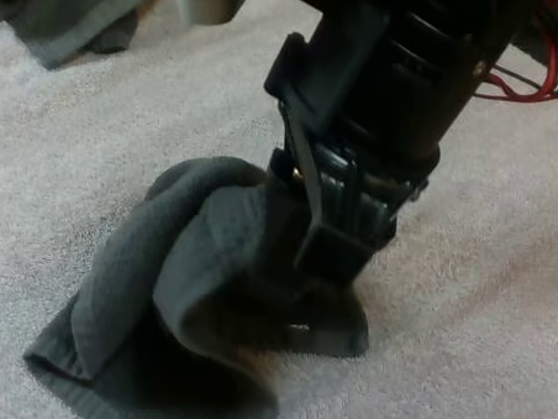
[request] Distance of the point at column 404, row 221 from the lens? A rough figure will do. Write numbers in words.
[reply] Forty-seven centimetres.
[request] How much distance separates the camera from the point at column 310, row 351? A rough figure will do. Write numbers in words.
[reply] Forty centimetres.
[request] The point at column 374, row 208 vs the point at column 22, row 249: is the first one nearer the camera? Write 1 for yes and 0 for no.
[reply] 1
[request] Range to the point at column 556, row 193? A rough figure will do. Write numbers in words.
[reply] Fifty-one centimetres.
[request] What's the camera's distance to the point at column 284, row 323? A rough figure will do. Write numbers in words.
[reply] Forty-one centimetres.
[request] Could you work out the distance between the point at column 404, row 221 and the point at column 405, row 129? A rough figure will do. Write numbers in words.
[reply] Twenty-three centimetres.
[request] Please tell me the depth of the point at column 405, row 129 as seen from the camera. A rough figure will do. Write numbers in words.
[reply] Twenty-five centimetres.
